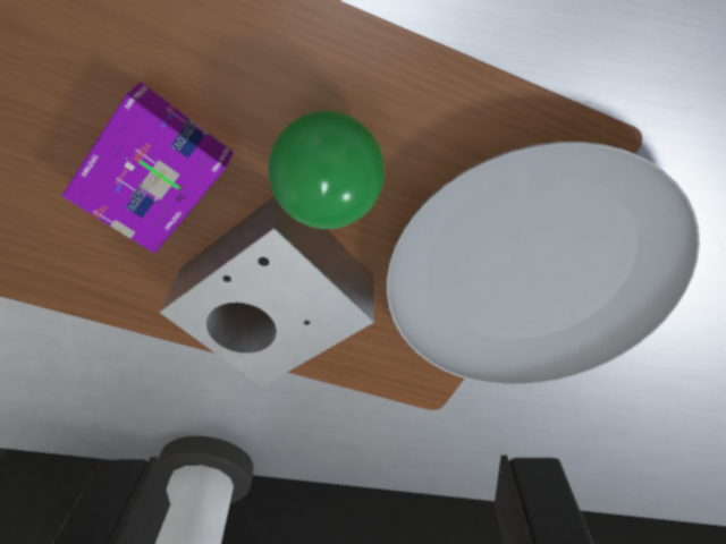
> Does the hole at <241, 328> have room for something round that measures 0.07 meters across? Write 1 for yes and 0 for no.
0
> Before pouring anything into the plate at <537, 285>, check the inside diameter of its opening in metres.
0.19 meters
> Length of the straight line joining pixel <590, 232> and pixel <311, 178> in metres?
0.19 meters
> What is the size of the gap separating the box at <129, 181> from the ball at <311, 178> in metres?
0.03 meters
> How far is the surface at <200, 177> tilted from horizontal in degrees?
0 deg
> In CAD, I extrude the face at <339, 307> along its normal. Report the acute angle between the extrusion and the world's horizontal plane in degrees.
90 deg
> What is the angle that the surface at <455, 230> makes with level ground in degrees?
0 deg
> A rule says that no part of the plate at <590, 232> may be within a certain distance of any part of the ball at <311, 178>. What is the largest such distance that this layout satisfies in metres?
0.03 meters
